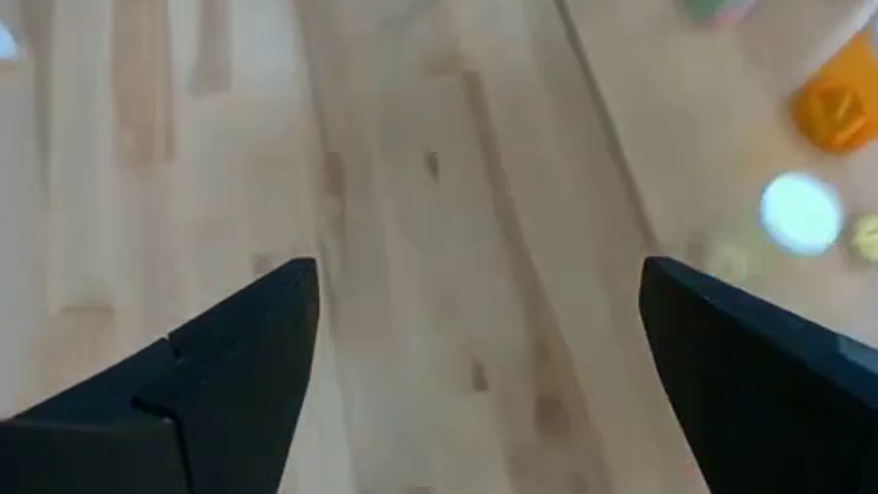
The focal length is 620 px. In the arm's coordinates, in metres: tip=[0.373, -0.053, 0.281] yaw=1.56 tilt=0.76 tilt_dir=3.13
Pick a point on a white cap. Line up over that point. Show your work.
White cap: pixel (802, 208)
Where the gripper would land: (455, 398)
Error right in the image ≈ 0.111 m
Error up in the image ≈ 0.046 m
Image right, in the arm's axes = (cos(yaw), sin(yaw)) = (cos(1.56), sin(1.56)) = (0.011, 1.000)
Image up, in the arm's axes = (-sin(yaw), cos(yaw)) = (-1.000, 0.011)
Move = error right * image right + error up * image up = 0.111 * (0.011, 1.000) + 0.046 * (-1.000, 0.011) = (-0.045, 0.112) m
New position = tip + move = (0.373, -0.053) + (-0.045, 0.112) = (0.328, 0.059) m
Distance to move = sqrt((-0.045)^2 + 0.112^2) = 0.121 m
Lined up to begin with (within 0.02 m)? 0.121 >= 0.02, so no
